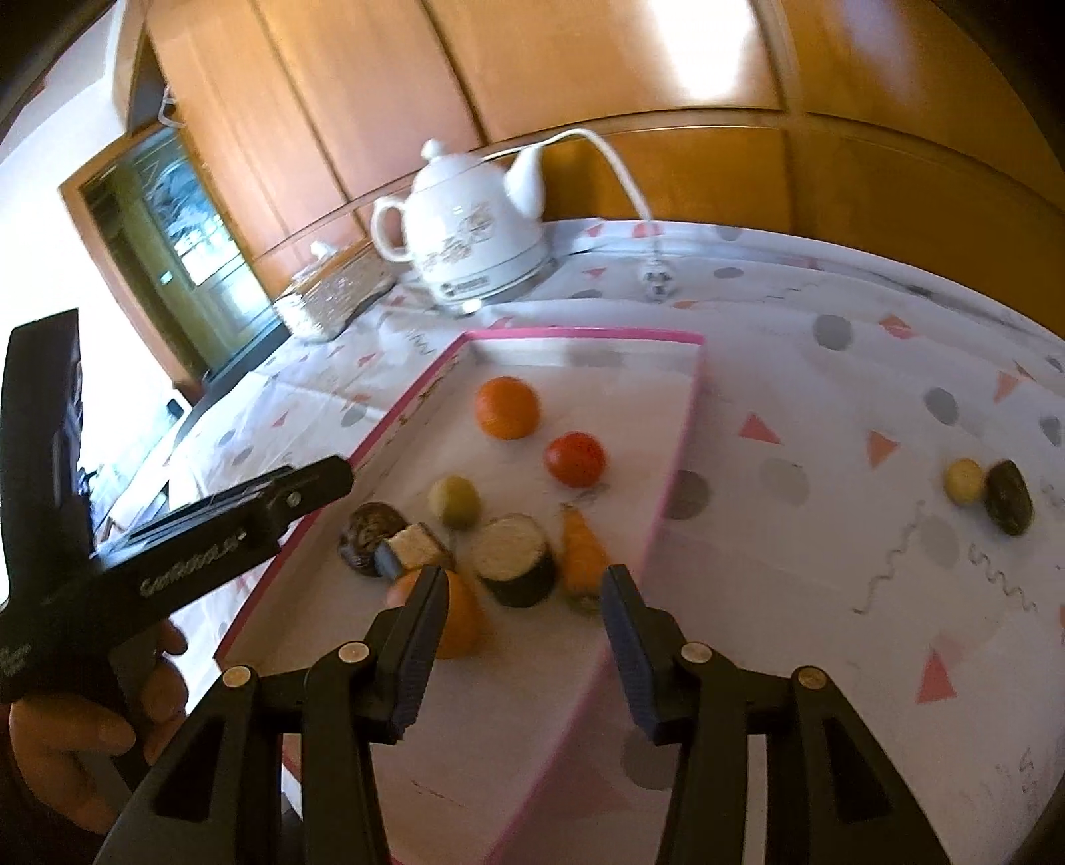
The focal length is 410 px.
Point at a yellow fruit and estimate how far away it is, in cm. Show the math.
Position in the image: (452, 497)
Edges: (438, 519), (472, 486)
Span in the image = √((472 − 438)² + (519 − 486)²) = 47 px
Real span ≈ 2.5 cm
Distance = focal length × real span / span in the image = 410 × 2.5 / 47 = 21.8 cm
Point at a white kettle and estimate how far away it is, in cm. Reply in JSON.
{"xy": [471, 220], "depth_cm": 34.6}
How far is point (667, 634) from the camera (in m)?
0.082
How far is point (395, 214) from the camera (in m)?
0.624
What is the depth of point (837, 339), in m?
0.217
